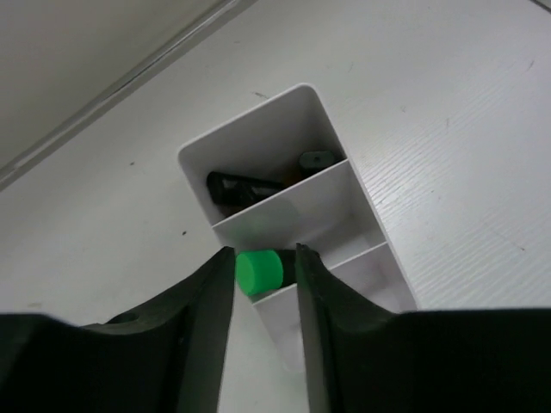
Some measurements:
how far forward must the claw go to be level with the white container @ [325, 212] about 86 millimeters
I'm aiming for the white container @ [325, 212]: left or right from here? right
